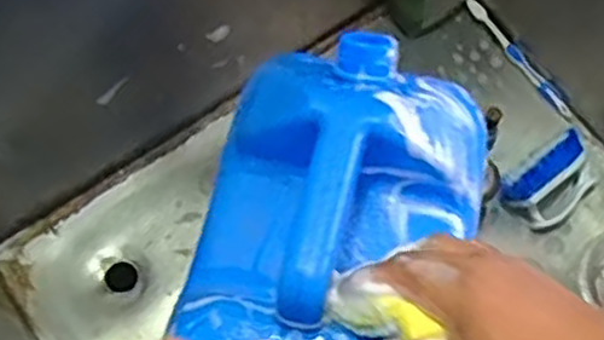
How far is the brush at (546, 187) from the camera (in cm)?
86.8
